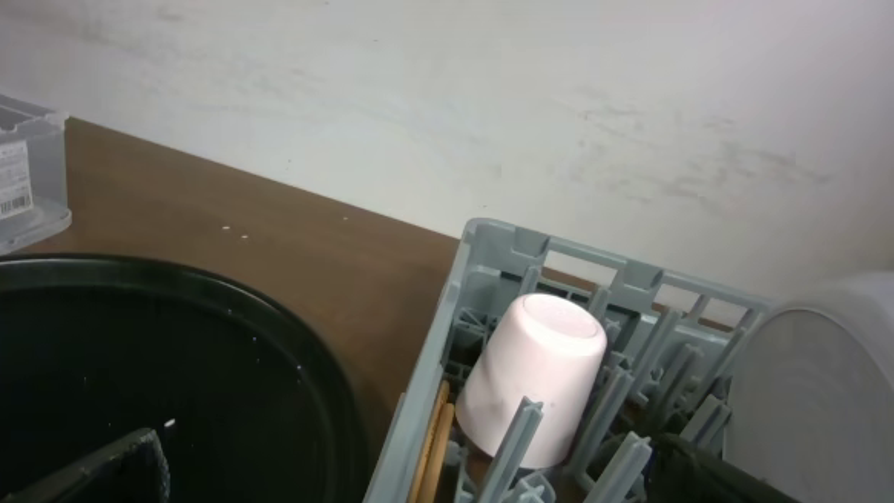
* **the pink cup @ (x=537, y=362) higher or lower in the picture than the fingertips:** higher
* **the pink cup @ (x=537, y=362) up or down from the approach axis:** down
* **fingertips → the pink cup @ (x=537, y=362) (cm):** 19.0
